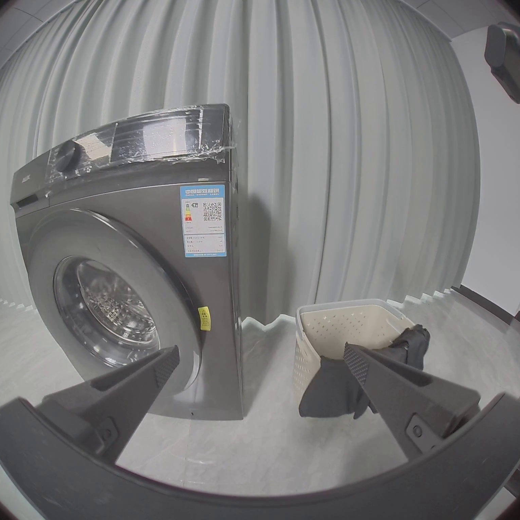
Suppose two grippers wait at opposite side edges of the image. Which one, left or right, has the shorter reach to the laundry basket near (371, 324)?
Right.
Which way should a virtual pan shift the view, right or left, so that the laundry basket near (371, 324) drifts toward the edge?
Left.
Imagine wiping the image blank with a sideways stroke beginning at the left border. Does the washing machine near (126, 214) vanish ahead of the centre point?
Yes.
